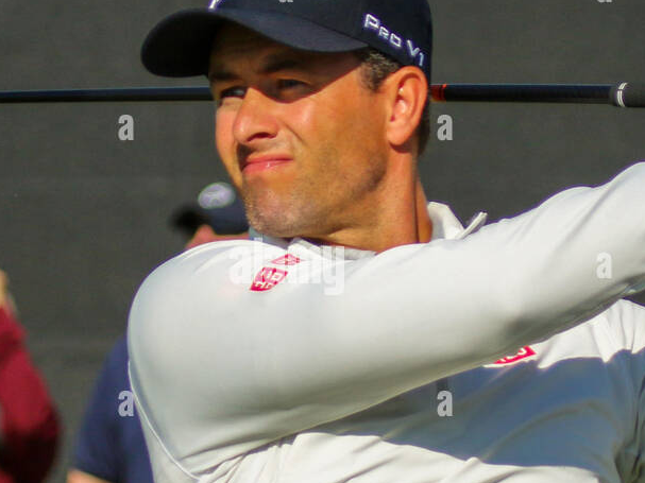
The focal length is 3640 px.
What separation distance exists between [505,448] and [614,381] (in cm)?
29

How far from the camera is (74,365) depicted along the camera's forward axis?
9279mm

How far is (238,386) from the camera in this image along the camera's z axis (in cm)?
342

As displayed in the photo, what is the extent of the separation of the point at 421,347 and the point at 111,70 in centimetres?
634

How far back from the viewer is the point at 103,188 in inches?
372

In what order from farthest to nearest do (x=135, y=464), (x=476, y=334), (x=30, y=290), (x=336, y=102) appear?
(x=30, y=290), (x=135, y=464), (x=336, y=102), (x=476, y=334)

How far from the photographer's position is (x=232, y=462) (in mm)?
3560

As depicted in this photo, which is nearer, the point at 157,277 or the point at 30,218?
the point at 157,277

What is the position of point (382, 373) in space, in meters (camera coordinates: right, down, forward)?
(0.05, 0.12, 3.25)

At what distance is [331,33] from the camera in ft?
12.2

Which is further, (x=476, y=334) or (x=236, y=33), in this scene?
(x=236, y=33)

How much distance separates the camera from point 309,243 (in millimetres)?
3776

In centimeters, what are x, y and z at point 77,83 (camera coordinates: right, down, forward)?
(-64, -41, 950)

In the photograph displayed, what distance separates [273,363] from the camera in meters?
3.35

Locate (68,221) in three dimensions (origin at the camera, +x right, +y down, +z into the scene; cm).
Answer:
(-66, -5, 943)

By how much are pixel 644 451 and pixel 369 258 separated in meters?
0.39

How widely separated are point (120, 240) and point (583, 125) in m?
1.23

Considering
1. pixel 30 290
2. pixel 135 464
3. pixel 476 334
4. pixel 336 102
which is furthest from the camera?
pixel 30 290

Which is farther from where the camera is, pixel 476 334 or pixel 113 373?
pixel 113 373

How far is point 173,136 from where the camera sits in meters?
9.40

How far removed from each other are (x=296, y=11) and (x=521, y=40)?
226 inches

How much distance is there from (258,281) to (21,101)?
1654 mm

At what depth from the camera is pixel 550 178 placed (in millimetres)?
9379
